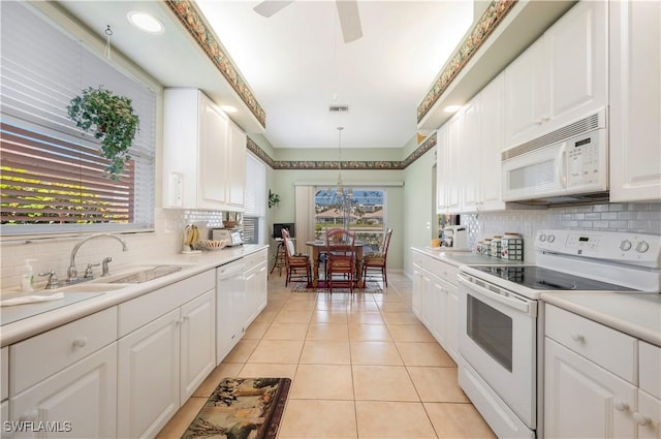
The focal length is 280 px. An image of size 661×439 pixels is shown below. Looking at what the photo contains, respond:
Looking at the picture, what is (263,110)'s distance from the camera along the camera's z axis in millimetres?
4125

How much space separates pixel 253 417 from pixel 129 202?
1.78 meters

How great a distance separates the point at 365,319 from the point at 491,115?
8.24 ft

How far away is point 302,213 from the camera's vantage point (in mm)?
6473

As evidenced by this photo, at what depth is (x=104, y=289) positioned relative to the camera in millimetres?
1459

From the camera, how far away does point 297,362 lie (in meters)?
2.41

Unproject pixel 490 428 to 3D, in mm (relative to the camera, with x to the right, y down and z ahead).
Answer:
(932, 1219, 1653)

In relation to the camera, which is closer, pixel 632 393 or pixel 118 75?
pixel 632 393

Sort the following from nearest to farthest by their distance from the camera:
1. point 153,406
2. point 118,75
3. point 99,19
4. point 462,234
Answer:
point 153,406 → point 99,19 → point 118,75 → point 462,234

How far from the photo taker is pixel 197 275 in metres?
1.88

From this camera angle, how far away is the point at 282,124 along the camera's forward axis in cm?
498

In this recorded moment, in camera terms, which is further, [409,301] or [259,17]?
[409,301]

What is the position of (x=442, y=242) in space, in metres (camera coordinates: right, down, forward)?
(1.51, 0.31, 3.80)

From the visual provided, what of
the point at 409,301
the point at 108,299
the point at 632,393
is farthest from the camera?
the point at 409,301

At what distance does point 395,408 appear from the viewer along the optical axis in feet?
5.98

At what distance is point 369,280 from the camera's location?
5.54m

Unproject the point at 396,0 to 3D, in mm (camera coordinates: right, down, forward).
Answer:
(489, -1634, 2111)

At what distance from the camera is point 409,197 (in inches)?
237

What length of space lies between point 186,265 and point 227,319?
2.03ft

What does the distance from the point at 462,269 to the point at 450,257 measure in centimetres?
49

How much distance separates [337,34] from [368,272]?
4.92 m

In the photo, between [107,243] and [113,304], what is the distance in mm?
1022

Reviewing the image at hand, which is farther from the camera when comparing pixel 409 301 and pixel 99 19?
pixel 409 301
